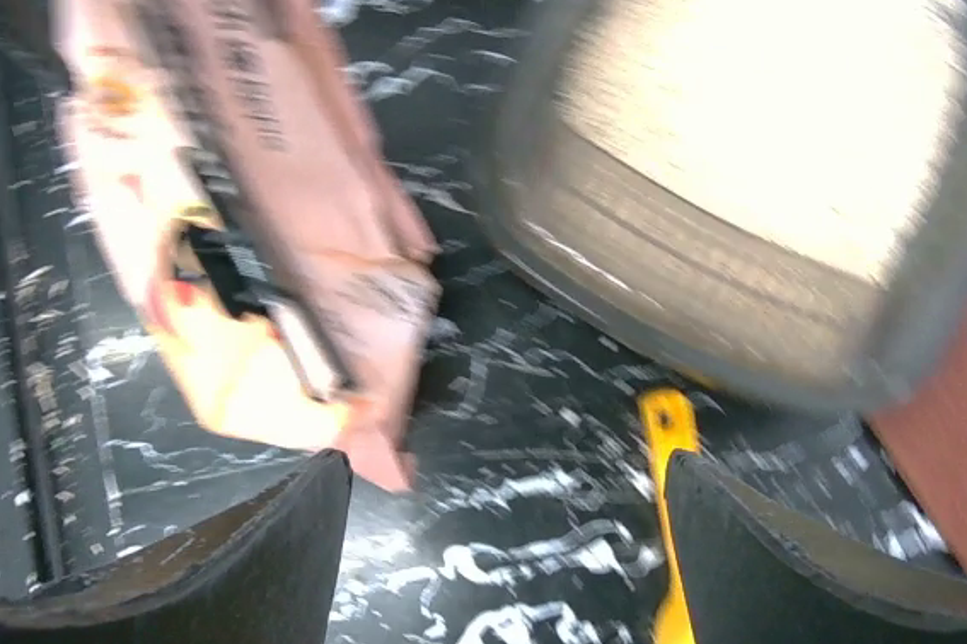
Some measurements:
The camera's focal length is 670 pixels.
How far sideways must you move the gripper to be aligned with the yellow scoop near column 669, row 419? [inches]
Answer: I'd say 3.4 in to the right.
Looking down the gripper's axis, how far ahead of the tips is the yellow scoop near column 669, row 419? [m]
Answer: 0.140 m forward.
